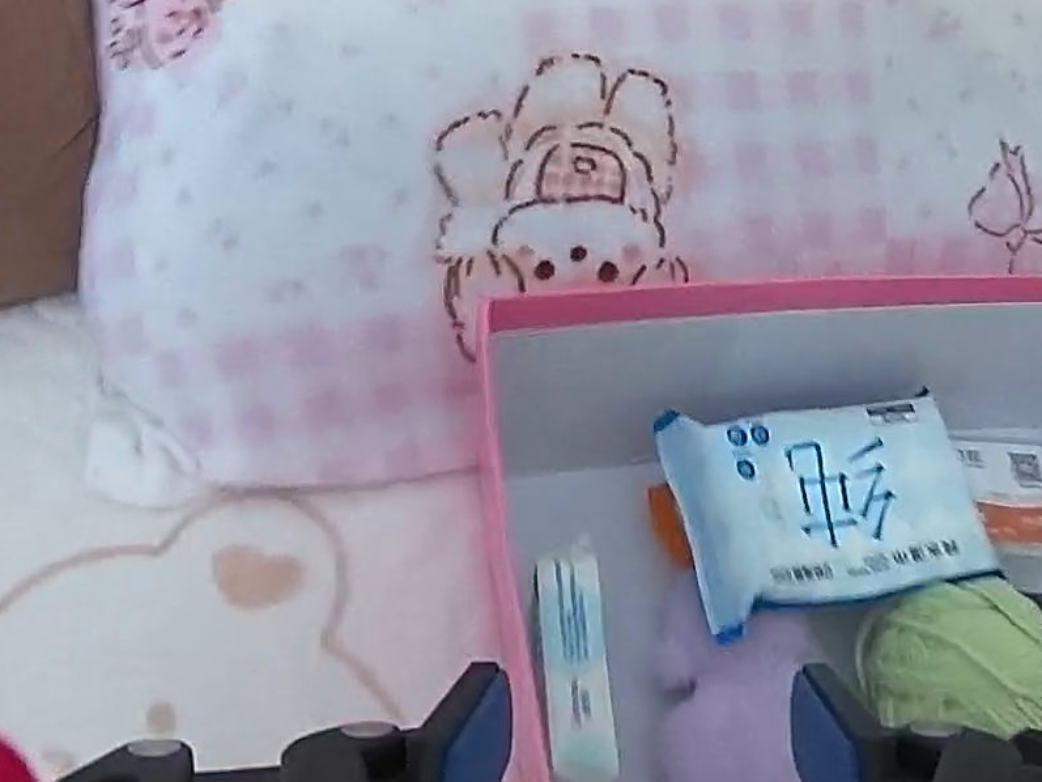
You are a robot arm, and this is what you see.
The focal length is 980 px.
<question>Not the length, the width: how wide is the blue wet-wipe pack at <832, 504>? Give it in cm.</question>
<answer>7.1 cm.</answer>
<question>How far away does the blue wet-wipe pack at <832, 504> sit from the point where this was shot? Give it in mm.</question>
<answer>342 mm.</answer>
